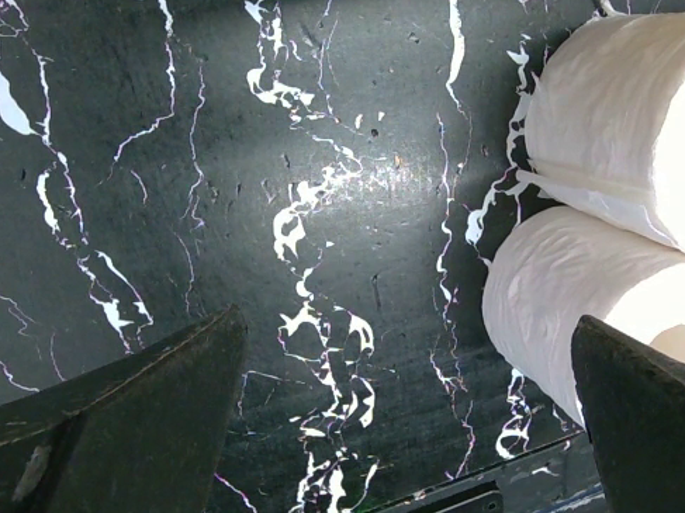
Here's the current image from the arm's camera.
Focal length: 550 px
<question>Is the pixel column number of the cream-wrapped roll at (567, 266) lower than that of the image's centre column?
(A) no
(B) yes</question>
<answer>A</answer>
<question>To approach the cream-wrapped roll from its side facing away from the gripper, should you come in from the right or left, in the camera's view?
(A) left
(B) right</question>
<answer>B</answer>
